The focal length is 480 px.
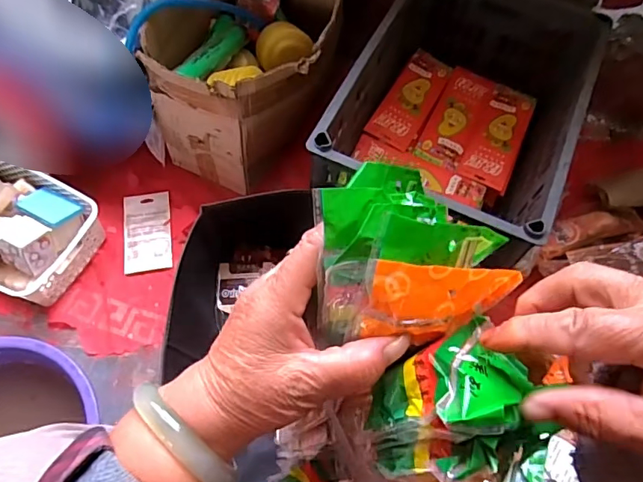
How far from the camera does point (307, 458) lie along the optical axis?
30.9 centimetres

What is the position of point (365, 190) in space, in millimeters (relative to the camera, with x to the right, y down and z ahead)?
(22, -25, 240)

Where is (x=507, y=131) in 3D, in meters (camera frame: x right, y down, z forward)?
(0.363, -0.214, 0.946)

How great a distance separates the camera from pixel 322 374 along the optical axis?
0.763 feet

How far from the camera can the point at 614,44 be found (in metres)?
0.952

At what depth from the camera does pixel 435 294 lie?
23.8cm

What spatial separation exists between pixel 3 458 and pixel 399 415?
25.1 cm

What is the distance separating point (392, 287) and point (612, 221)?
0.868m

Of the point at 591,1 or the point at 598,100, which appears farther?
the point at 598,100

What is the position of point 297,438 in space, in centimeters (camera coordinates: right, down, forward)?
(-1.5, 12.9, 31.6)

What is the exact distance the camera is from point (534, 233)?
0.612m

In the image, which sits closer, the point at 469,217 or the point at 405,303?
the point at 405,303

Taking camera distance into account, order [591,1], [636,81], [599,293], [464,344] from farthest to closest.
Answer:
[636,81], [591,1], [464,344], [599,293]

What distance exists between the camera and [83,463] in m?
0.232

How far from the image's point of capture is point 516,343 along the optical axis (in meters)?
0.217

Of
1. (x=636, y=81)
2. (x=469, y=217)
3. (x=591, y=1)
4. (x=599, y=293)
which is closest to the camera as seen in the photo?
(x=599, y=293)

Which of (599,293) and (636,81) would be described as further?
(636,81)

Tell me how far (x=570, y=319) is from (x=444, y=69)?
2.927 ft

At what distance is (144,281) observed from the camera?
2.790 feet

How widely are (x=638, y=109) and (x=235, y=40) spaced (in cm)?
88.7

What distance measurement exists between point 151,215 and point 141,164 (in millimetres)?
104

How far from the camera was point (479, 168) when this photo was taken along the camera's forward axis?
0.897 metres

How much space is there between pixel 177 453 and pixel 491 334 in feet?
0.529
